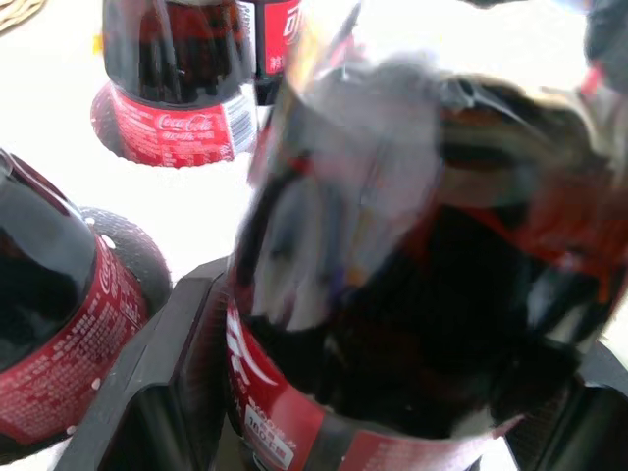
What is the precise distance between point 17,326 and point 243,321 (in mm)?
41

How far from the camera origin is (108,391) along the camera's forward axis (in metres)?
0.06

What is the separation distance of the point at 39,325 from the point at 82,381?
0.02m

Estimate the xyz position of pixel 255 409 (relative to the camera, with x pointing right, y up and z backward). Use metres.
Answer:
(-0.009, -0.028, -0.062)

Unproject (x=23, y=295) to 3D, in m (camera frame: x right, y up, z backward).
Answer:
(-0.050, -0.011, -0.066)

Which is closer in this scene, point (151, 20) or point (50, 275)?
point (50, 275)

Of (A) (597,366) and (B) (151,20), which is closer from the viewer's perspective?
(A) (597,366)

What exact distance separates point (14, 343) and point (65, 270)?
15 millimetres

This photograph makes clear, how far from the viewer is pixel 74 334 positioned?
7.4 centimetres

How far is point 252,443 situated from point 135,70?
0.335 feet

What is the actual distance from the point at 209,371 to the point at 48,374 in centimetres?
3.2

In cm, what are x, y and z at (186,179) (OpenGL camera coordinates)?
(-3.9, 1.7, -11.9)

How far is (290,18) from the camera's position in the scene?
0.574ft

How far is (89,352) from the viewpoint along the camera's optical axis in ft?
0.26

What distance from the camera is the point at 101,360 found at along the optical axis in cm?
8.1

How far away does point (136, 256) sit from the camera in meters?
0.10

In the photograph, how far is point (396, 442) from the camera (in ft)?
0.18

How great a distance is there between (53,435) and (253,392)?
0.05m

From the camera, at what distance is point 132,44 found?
0.11 meters

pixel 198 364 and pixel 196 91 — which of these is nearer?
pixel 198 364

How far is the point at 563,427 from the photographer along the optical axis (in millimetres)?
62
